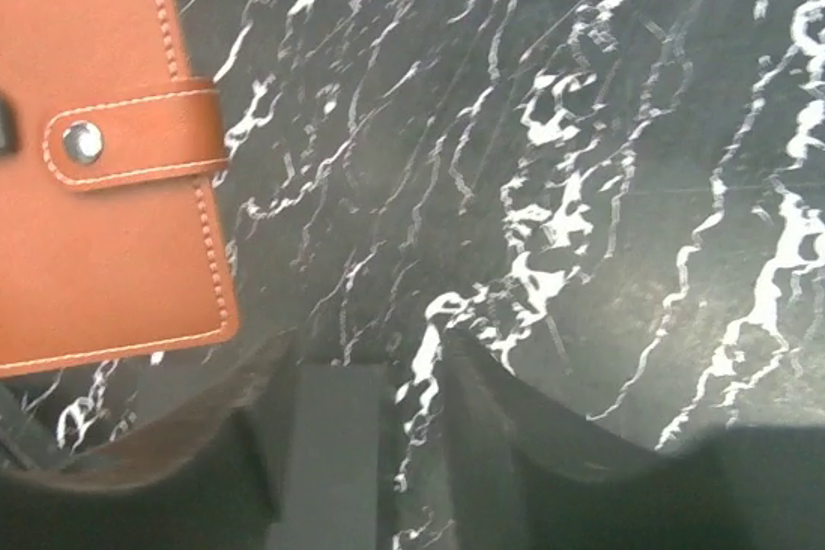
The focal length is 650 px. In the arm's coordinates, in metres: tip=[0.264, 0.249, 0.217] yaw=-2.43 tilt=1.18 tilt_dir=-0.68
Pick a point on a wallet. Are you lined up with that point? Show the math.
Wallet: pixel (63, 229)
Going straight down, the gripper lands at: (519, 392)
Error right in the image ≈ -0.062 m
Error up in the image ≈ 0.027 m
Image right, in the arm's axes = (cos(yaw), sin(yaw)) = (cos(-2.43), sin(-2.43)) = (-0.757, -0.653)
Image up, in the arm's axes = (-sin(yaw), cos(yaw)) = (0.653, -0.757)
Move = error right · image right + error up · image up = -0.062 · (-0.757, -0.653) + 0.027 · (0.653, -0.757) = (0.065, 0.020) m
Goal = tip + move = (0.264, 0.249) + (0.065, 0.020) = (0.329, 0.269) m
Length of the move = √(0.065² + 0.020²) = 0.068 m
Lined up (within 0.02 m)? 0.068 ≥ 0.02, so no
